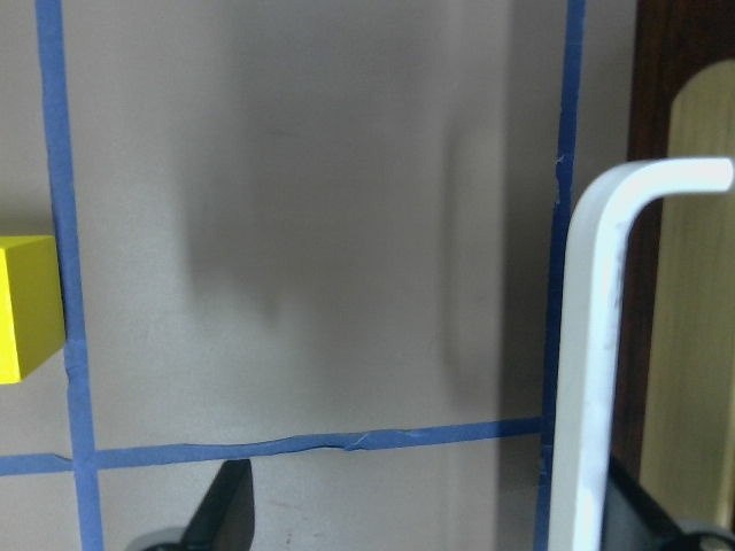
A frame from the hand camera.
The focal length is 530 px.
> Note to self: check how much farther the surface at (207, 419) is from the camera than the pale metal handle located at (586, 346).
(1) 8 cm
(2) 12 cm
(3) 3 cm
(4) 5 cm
(2)
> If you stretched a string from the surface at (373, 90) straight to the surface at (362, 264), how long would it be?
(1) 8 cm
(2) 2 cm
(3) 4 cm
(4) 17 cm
(1)
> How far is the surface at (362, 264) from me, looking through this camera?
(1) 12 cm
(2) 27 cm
(2)
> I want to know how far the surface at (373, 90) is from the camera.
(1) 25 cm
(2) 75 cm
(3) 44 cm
(1)
